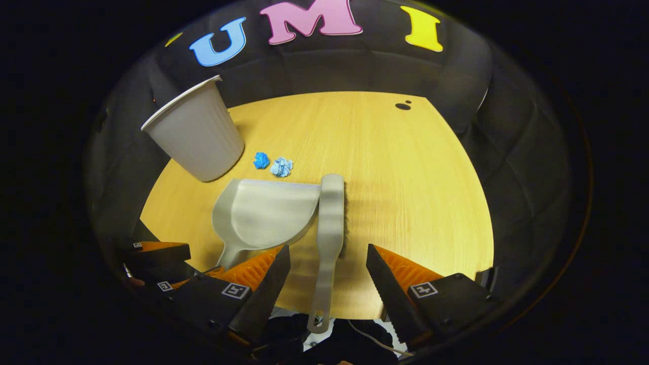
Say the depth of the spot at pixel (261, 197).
Estimated at 0.284 meters.
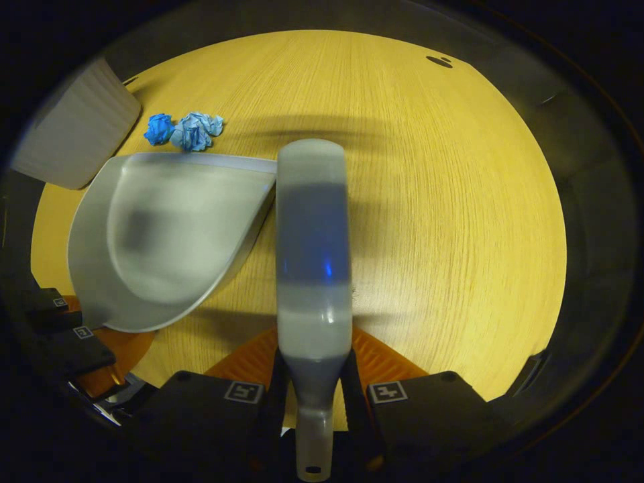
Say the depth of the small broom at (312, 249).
Estimated at 0.094 meters.
